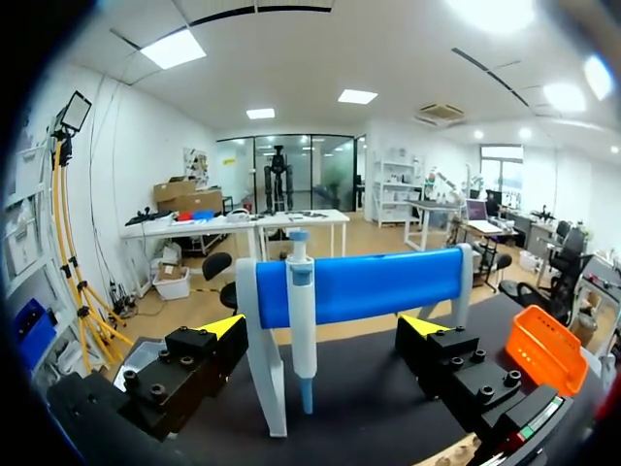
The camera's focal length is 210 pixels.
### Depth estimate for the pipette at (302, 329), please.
Approximately 17.3cm.

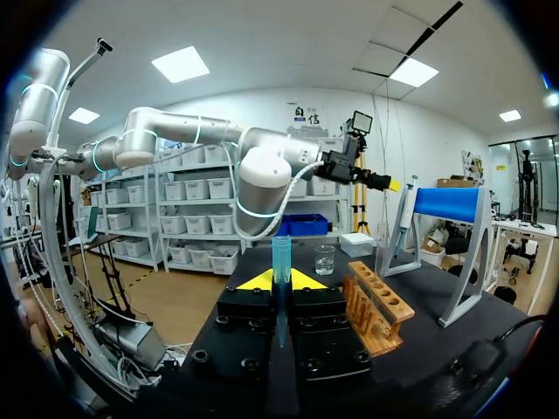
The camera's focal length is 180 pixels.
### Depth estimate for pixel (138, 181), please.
Approximately 243.0cm.

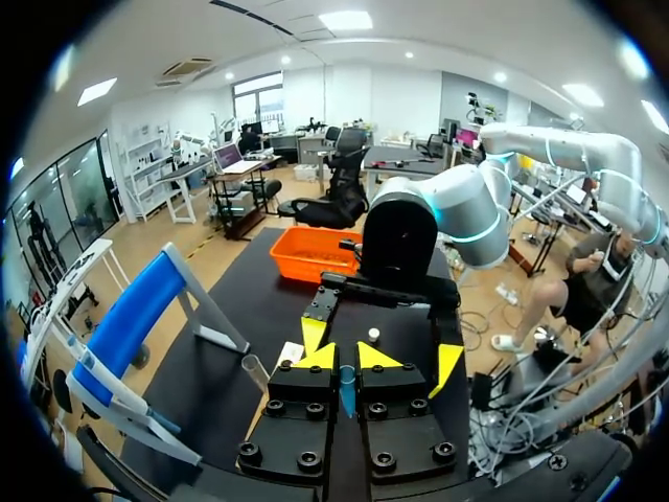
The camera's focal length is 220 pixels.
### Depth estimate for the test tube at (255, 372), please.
Approximately 21.1cm.

